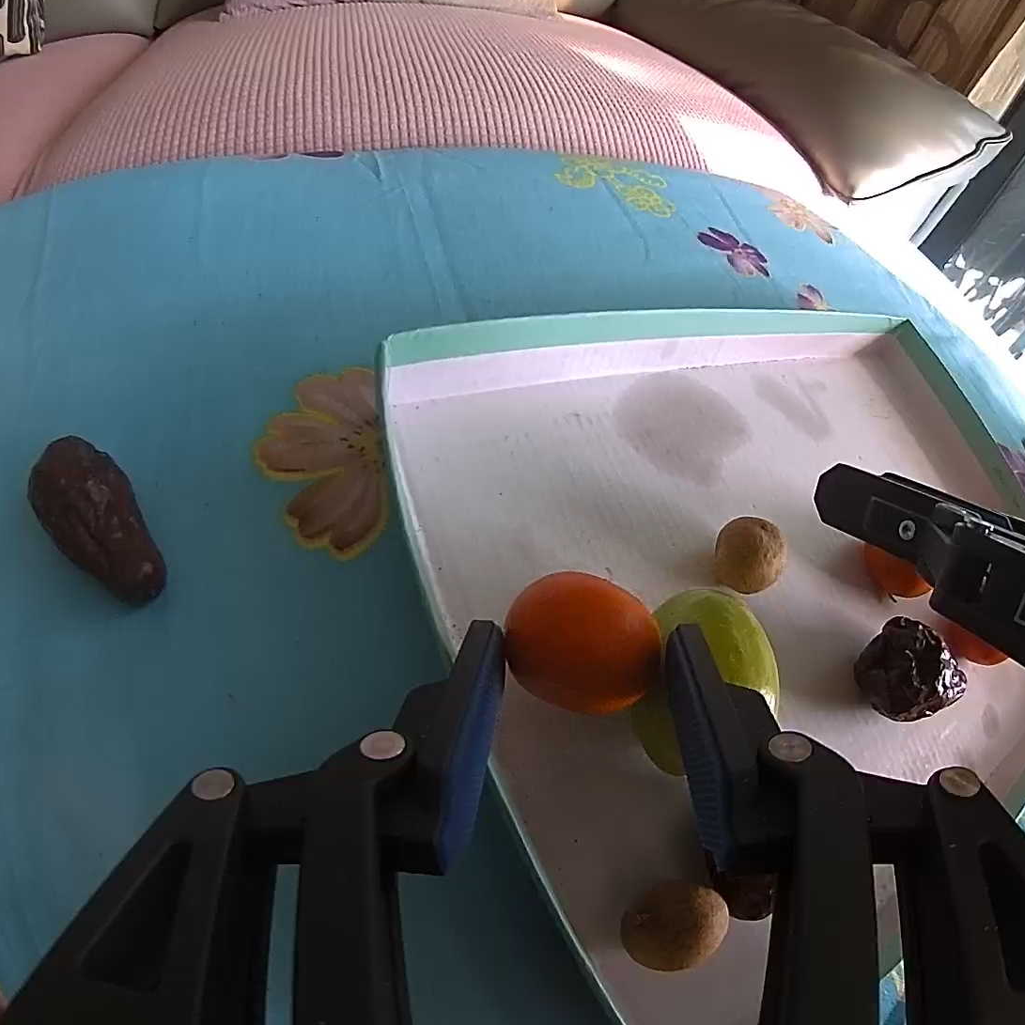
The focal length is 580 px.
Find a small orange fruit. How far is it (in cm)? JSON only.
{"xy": [582, 639], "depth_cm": 11.3}
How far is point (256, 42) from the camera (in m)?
0.33
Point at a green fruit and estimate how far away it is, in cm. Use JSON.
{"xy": [734, 635], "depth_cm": 13.7}
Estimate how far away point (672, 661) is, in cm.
11.1
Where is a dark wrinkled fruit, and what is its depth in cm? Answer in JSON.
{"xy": [906, 674], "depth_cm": 15.7}
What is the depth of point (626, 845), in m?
0.13
